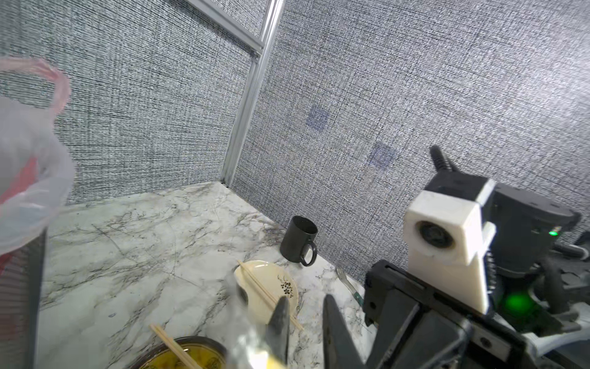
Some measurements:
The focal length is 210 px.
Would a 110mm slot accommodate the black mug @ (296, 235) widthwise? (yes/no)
yes
